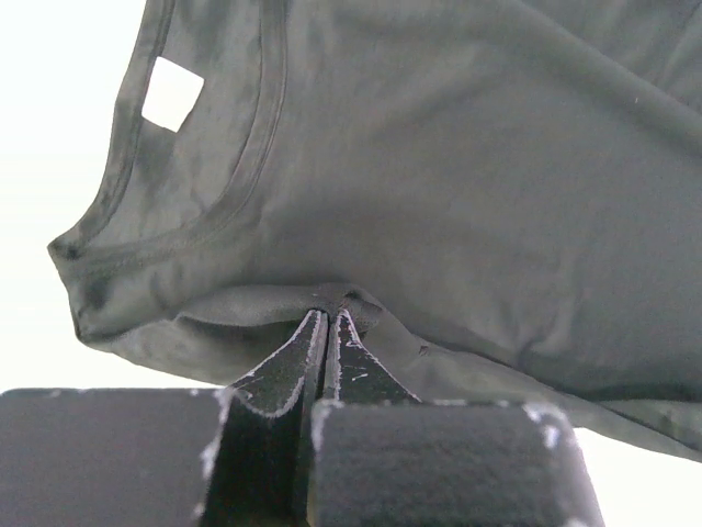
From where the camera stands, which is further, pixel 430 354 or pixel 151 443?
pixel 430 354

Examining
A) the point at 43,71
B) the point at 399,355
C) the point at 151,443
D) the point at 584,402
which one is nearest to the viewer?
the point at 151,443

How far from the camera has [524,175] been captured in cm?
30.4

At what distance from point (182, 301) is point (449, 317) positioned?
185 mm

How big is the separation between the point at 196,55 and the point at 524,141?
217 millimetres

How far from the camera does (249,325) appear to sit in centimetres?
24.9

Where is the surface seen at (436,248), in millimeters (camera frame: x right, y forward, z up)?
(60, 300, 12)

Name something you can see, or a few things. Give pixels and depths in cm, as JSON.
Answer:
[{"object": "collar", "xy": [236, 187], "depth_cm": 25.7}]

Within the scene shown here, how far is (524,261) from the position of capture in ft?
1.05

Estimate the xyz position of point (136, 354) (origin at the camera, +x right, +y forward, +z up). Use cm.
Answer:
(-12.9, 25.9, -5.3)

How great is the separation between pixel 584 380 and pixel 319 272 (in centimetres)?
25.5

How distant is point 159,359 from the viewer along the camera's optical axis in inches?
10.31

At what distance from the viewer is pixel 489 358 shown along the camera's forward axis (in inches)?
13.18

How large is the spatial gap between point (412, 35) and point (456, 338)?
0.21m

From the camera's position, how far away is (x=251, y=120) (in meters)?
0.25

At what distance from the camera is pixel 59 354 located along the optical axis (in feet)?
0.84

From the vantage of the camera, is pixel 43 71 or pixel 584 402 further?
pixel 584 402

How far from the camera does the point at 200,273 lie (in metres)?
0.26
